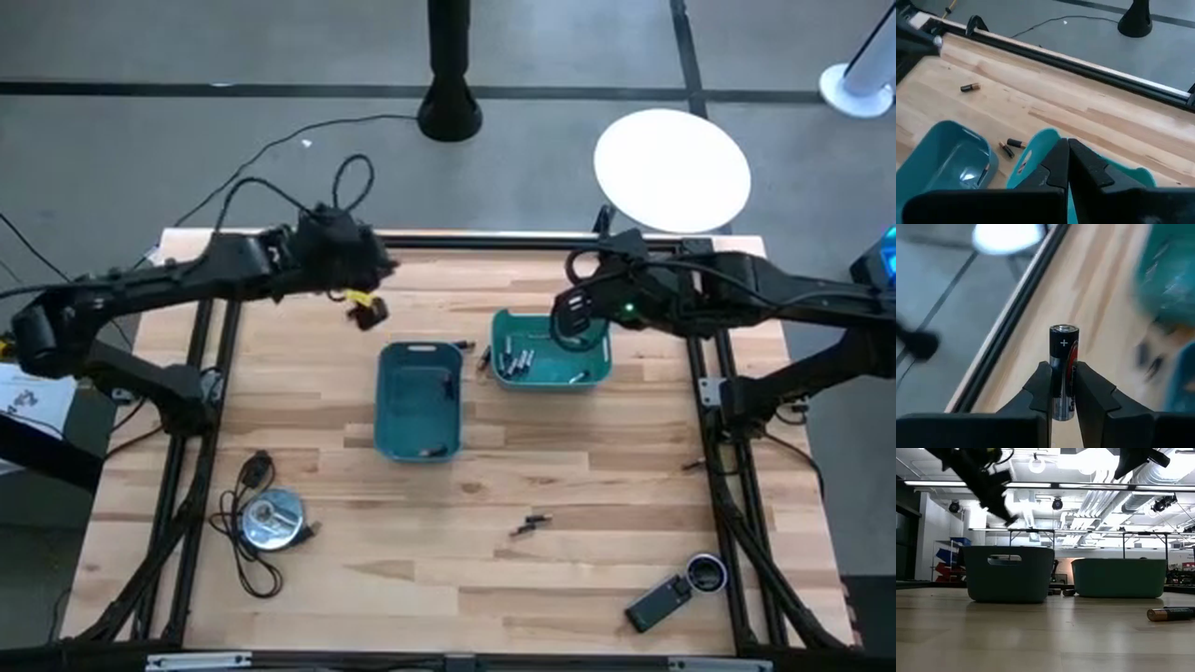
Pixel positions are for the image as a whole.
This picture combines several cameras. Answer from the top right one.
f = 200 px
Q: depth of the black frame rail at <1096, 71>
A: About 472 mm from the camera.
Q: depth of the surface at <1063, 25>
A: About 1838 mm from the camera.
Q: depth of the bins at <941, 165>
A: About 435 mm from the camera.
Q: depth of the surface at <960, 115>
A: About 499 mm from the camera.
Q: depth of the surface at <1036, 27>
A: About 1892 mm from the camera.
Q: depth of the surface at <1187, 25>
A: About 1599 mm from the camera.
